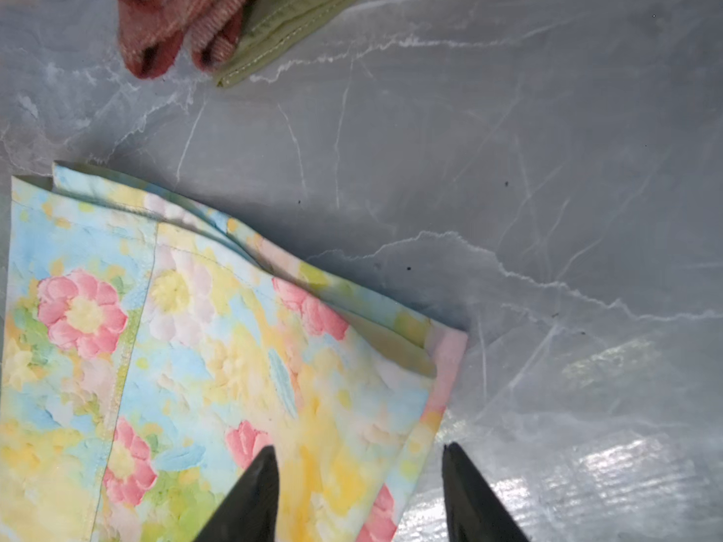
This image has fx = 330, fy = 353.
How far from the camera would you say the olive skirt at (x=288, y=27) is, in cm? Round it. 15
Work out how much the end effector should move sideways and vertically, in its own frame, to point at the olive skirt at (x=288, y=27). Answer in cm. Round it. 3 to the left, 11 up
